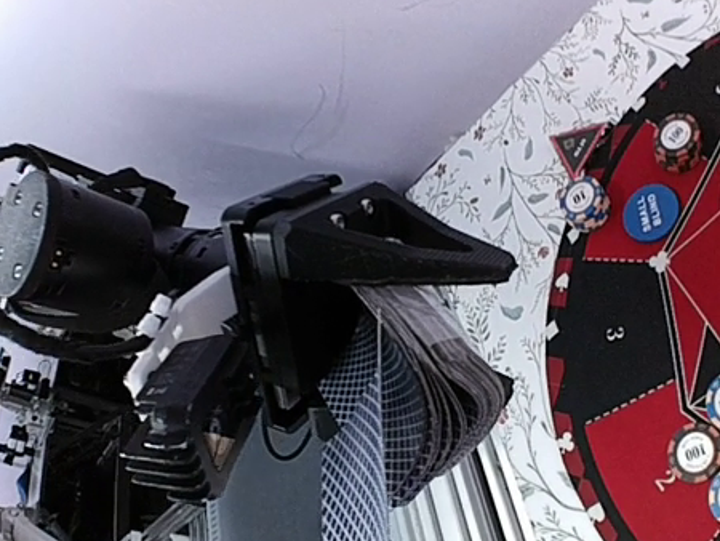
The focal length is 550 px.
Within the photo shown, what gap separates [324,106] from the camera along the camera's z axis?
63.0 cm

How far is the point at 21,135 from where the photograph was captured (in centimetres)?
57.8

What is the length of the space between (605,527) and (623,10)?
0.477 meters

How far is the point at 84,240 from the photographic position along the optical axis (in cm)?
20.4

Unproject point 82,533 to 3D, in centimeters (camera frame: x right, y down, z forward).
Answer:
(-175.9, 161.9, 283.9)

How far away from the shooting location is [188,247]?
0.819 ft

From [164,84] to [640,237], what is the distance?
0.515 m

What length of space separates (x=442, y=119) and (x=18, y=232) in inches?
21.69

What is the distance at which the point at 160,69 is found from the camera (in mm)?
561

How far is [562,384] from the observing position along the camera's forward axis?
0.393 metres

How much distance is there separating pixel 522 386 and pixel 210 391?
0.332 meters

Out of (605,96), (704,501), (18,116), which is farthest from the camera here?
(18,116)

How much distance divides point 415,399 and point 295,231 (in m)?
0.069

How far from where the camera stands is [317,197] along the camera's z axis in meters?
0.216

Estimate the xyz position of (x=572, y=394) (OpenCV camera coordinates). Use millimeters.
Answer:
(160, 93, 384)

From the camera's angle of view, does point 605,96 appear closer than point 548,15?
Yes

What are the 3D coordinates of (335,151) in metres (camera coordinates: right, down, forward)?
(-0.032, -0.150, 0.676)

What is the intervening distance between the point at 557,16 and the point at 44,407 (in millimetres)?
3282

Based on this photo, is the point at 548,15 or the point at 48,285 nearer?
the point at 48,285

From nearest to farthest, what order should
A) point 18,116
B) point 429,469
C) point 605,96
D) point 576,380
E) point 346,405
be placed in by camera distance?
1. point 429,469
2. point 346,405
3. point 576,380
4. point 605,96
5. point 18,116

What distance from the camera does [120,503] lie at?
2.942m

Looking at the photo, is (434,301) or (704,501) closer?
(434,301)

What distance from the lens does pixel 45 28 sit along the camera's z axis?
494 millimetres
